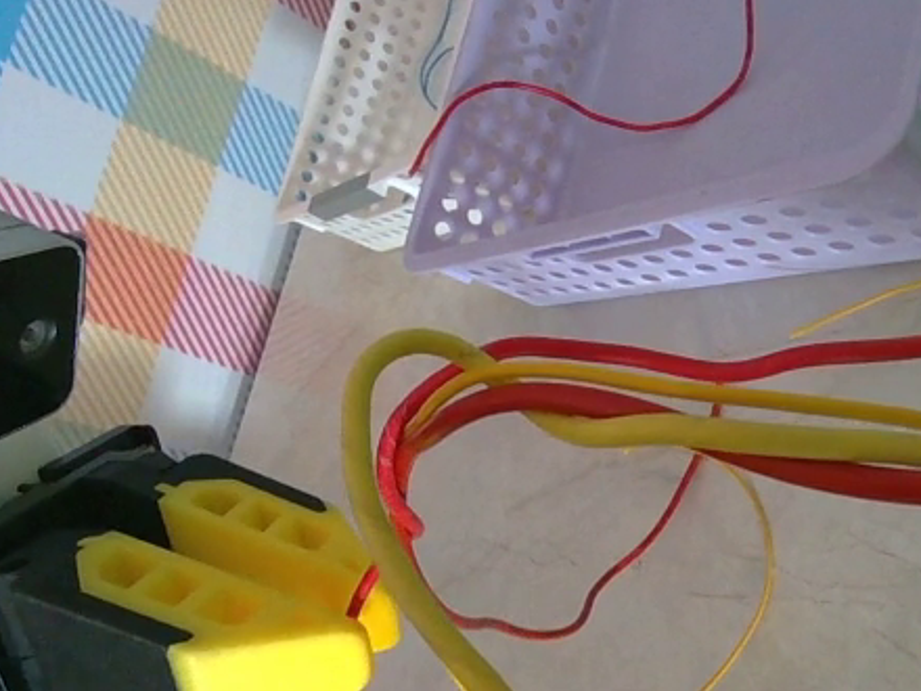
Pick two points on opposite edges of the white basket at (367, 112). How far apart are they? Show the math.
Physical size: about 8.2 cm
Edge pixels: (316, 71), (425, 101)
Apparent size = sqrt((425 - 316)^2 + (101 - 71)^2) = 113 px
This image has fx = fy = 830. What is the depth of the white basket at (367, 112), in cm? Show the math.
Distance = focal length * physical size / apparent size = 830 * 8.2 / 113 = 60.2 cm
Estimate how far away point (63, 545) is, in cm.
17.6
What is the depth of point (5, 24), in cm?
64.9
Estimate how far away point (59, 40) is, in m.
0.674
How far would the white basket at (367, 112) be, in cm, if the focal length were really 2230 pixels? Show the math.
Distance = focal length * physical size / apparent size = 2230 * 8.2 / 113 = 161.8 cm
